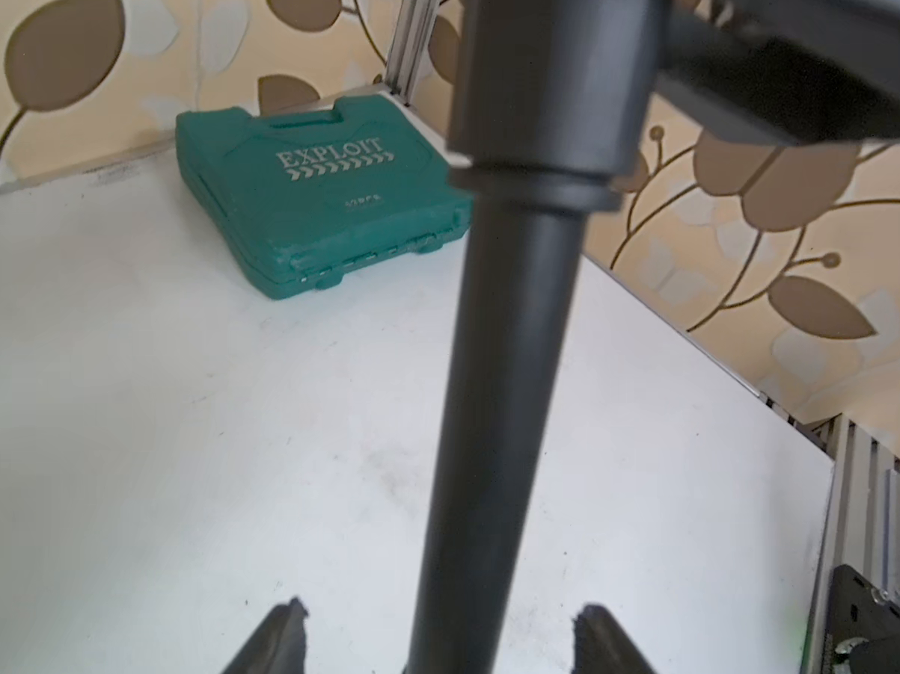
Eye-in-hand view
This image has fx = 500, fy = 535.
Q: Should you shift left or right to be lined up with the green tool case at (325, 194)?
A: Left for the green tool case at (325, 194).
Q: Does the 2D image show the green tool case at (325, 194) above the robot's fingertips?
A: Yes.
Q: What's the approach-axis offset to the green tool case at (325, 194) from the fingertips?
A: That'd be 0.397 m.
